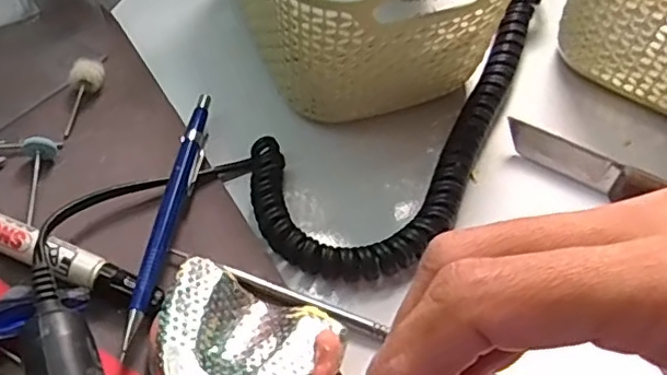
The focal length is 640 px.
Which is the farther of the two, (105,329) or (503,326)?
(105,329)

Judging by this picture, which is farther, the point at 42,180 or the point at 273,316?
the point at 42,180

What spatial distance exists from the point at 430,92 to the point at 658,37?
0.096 metres

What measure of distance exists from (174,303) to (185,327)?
0.037ft

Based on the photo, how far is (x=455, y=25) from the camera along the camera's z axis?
28.6 cm

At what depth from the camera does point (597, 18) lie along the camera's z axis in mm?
325

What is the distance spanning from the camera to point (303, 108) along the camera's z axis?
317mm

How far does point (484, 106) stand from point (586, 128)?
0.173 feet

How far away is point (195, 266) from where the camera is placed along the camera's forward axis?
0.818 feet

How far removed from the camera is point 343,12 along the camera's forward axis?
0.261 meters

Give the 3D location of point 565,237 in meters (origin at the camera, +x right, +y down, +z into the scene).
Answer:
(0.048, 0.011, 0.147)

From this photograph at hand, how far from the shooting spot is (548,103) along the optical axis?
0.352 meters

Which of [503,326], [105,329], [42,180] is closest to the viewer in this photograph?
[503,326]

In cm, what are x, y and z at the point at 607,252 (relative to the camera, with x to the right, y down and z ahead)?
(4.9, 1.2, 13.0)

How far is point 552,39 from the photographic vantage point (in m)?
0.366

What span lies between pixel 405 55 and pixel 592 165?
0.100m

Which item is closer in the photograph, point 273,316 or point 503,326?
point 503,326

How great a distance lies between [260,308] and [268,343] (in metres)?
0.020

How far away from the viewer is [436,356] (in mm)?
134

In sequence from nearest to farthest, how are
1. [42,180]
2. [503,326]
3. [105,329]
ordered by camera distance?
1. [503,326]
2. [105,329]
3. [42,180]

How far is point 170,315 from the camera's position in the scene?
9.19 inches

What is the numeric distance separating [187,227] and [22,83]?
13.1 centimetres

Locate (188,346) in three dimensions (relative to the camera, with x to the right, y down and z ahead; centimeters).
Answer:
(-5.3, 5.8, 22.7)
